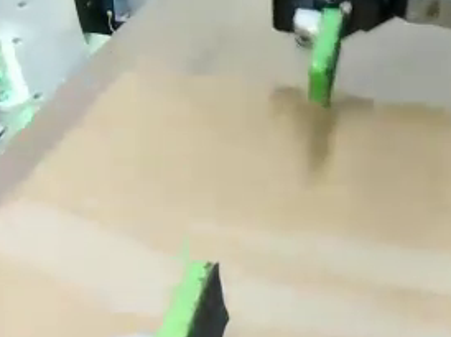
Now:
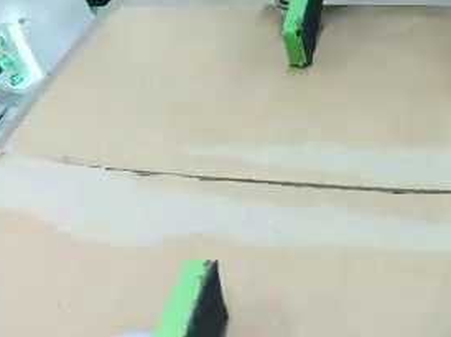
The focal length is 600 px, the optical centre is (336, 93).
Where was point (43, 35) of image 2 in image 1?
[36, 56]
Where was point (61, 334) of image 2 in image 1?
out of view
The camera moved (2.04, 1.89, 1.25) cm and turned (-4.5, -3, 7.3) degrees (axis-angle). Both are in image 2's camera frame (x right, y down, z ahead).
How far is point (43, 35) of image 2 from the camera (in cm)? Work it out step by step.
Match in image 1: (36, 56)
Lens distortion: too large to triangulate
Depth ~ 73.9 cm
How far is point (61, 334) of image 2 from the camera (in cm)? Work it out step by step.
Match in image 1: out of view, so can't triangulate
Depth ~ 14.2 cm
